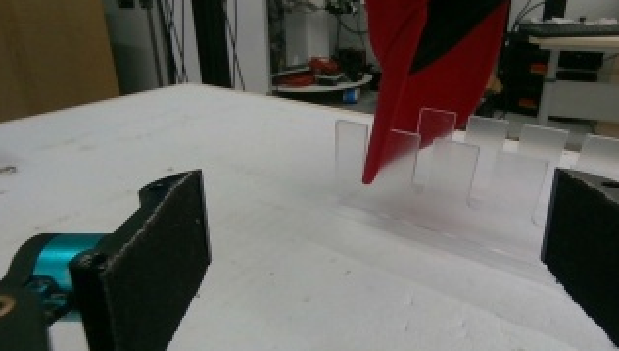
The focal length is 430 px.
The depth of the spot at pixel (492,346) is nineteen centimetres.
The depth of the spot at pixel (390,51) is twenty-four centimetres.
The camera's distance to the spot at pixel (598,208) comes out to eight centimetres.
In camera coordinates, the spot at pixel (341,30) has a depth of three hundred sixty-four centimetres.
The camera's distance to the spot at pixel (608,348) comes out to nineteen centimetres.
